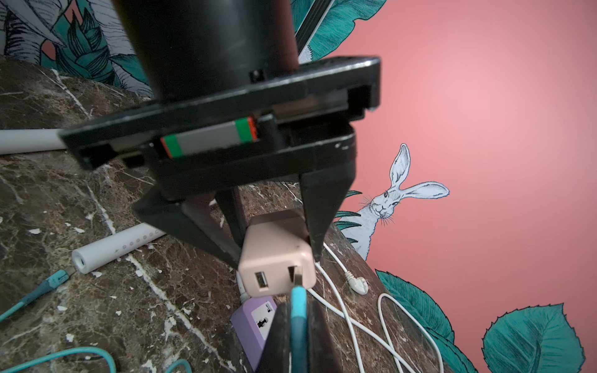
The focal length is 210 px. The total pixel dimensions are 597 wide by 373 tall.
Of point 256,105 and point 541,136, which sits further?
point 541,136

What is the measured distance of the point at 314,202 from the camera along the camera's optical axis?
82 millimetres

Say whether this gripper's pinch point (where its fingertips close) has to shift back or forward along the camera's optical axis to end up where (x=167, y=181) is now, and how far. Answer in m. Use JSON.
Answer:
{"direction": "back", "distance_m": 0.024}

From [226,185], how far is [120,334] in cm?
22.7

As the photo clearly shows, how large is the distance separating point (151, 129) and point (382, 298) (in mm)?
602

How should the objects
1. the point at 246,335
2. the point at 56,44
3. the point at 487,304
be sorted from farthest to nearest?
the point at 487,304, the point at 56,44, the point at 246,335

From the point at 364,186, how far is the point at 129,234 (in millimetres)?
567

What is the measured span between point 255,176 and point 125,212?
29.4cm

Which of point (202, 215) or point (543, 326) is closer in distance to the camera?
point (202, 215)

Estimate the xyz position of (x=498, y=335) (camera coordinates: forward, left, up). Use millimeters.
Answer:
(500, -487, -321)

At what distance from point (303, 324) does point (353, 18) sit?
78.1cm

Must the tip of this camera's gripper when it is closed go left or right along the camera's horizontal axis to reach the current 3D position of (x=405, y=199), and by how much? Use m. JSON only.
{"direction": "right", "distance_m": 0.306}

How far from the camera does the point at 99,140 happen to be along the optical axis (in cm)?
6.3

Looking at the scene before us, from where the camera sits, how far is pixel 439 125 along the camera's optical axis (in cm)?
53.5

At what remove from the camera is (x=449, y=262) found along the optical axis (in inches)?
21.33

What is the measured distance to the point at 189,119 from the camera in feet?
0.202

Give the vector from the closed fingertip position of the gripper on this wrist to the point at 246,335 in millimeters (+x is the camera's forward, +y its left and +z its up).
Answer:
(156, 59, -110)

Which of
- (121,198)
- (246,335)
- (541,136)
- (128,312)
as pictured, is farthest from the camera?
(541,136)

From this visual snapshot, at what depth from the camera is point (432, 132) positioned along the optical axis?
54.4 cm

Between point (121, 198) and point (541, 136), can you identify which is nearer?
point (121, 198)

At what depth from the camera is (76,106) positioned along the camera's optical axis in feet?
1.113

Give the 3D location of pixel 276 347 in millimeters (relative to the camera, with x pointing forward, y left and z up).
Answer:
(67, 6, -46)

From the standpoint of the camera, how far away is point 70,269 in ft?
0.666

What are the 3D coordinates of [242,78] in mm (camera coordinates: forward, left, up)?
(63, 16, 32)

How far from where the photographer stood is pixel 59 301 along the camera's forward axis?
18.6 cm

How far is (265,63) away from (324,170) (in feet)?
0.119

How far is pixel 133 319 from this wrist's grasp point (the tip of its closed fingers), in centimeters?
21.1
